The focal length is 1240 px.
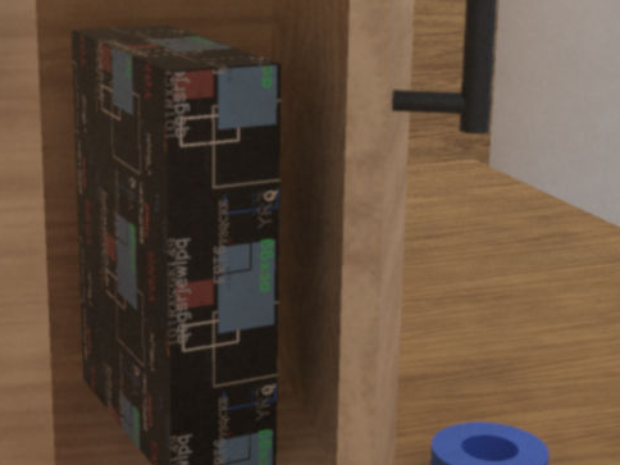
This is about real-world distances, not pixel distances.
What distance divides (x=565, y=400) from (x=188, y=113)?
0.353 m

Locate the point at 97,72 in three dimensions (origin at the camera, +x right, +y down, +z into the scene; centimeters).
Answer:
(-11.8, -8.9, 68.6)

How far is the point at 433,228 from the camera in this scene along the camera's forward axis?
1177mm

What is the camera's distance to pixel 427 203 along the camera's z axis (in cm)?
126.2

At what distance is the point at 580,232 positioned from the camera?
46.26 inches

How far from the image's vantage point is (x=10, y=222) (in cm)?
55.2

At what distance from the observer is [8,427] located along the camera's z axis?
580mm

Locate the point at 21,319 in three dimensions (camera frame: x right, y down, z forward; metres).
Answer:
(-0.133, 0.040, 0.566)

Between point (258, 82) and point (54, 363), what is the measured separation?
292 millimetres

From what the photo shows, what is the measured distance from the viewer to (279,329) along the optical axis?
81.7 cm

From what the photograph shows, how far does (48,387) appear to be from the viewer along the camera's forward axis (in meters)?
0.579

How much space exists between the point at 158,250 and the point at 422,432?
0.230 meters

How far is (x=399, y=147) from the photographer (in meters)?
0.516
